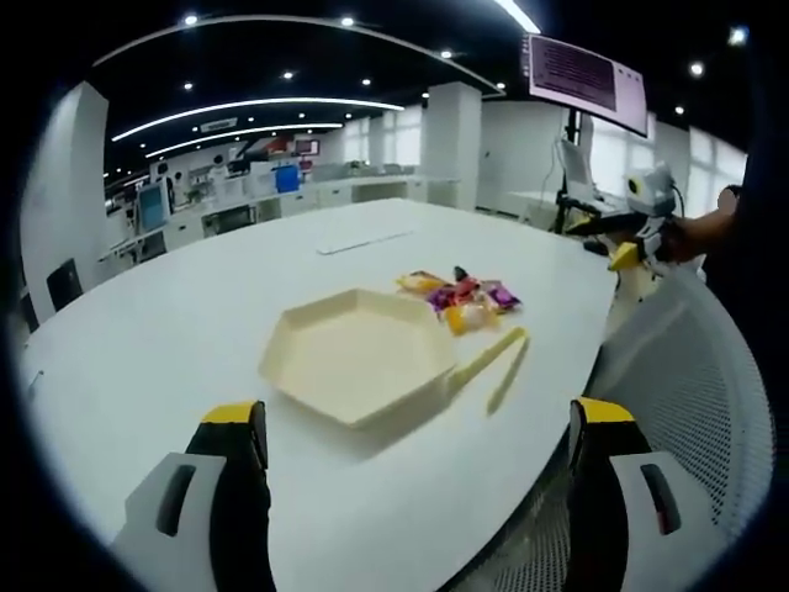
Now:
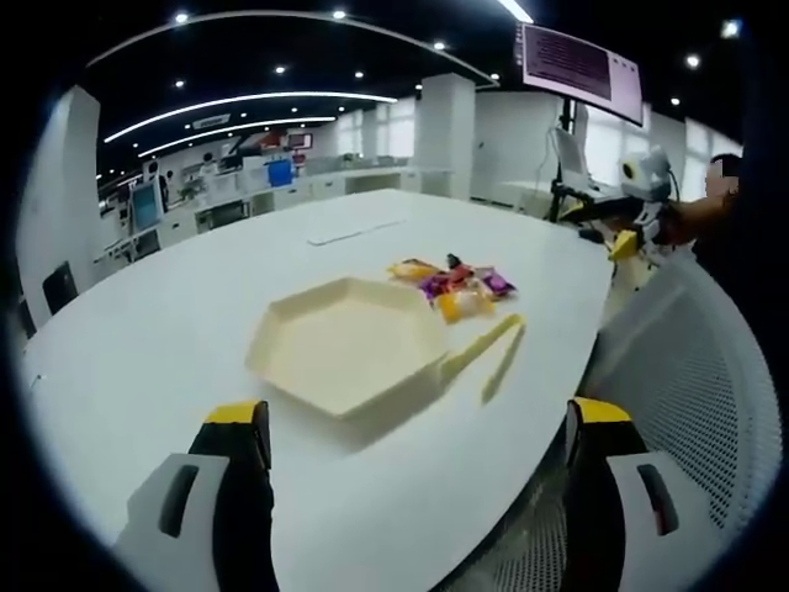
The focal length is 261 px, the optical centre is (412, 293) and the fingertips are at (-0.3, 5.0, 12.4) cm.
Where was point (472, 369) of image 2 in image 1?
[477, 381]
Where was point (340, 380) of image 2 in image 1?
[351, 390]
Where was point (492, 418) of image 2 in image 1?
[497, 431]
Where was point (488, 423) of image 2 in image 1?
[493, 435]
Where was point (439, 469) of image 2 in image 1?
[445, 478]
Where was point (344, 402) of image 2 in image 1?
[356, 411]
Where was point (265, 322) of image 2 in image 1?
[278, 330]
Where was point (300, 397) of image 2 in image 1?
[311, 406]
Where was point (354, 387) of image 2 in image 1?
[366, 396]
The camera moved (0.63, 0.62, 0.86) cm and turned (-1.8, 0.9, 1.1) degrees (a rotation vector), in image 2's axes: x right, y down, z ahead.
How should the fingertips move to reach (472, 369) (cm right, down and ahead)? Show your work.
Same point in image 1: (477, 381)
Lens distortion: small
With the camera's turn undone = (477, 381) rotated by (1.8, -0.9, -1.1) degrees = (474, 370)
Disparity in x = 474 − 472 = 2 px, too small to triangulate
Estimated depth ≈ 26.2 cm
Right of the camera ≈ 6.3 cm
Down from the camera ≈ 7.9 cm
Offset = (right, down, depth) − fingertips = (6.3, 7.9, 26.2) − (-0.3, 5.0, 12.4) = (6.6, 2.9, 13.8) cm
Would closing now pinch that exact spot? no
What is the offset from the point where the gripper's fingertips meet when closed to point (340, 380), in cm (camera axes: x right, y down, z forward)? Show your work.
Same point in image 1: (351, 390)
Lens distortion: small
With the camera's turn undone = (351, 390) rotated by (1.8, -0.9, -1.1) degrees = (349, 382)
Disparity in x = 349 − 340 = 9 px, too small to triangulate
Estimated depth ≈ 23.8 cm
Right of the camera ≈ -7.0 cm
Down from the camera ≈ 8.5 cm
Offset = (right, down, depth) − fingertips = (-7.0, 8.5, 23.8) − (-0.3, 5.0, 12.4) = (-6.7, 3.5, 11.4) cm
Would closing now pinch that exact spot? no
